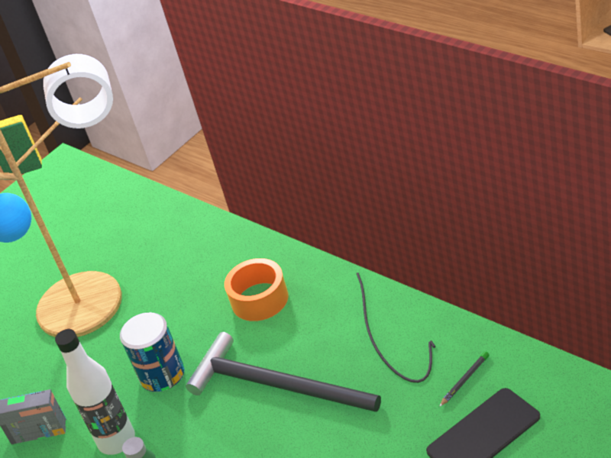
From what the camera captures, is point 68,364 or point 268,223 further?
point 268,223

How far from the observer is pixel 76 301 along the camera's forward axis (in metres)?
2.024

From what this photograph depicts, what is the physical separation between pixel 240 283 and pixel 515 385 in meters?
0.501

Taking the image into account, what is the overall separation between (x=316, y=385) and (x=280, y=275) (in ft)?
0.754

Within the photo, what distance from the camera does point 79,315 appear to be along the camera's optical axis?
6.572 feet

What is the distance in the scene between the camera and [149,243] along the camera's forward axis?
83.79 inches

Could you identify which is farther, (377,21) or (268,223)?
(268,223)

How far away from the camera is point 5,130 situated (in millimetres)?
1865

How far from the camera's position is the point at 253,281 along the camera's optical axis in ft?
6.516

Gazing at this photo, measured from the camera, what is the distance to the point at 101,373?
5.583ft

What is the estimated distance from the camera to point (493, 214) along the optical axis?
224.6 cm

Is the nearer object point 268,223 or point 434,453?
point 434,453

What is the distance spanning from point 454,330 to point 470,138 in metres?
0.457

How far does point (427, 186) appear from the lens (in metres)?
2.324

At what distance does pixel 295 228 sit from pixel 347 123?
460mm

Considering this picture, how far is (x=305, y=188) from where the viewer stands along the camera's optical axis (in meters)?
2.615

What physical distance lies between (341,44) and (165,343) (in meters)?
0.717

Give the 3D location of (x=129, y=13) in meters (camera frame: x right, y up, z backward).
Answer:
(-0.483, 0.592, -3.263)

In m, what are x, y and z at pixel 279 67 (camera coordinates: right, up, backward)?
(-0.053, 0.325, -2.391)

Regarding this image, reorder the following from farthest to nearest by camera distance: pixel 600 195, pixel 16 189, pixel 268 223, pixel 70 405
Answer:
pixel 268 223, pixel 16 189, pixel 600 195, pixel 70 405

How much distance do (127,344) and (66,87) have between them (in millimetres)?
1919

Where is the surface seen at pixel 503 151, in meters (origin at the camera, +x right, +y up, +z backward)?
(0.352, 0.138, -2.112)

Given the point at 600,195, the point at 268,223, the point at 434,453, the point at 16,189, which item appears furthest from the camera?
the point at 268,223
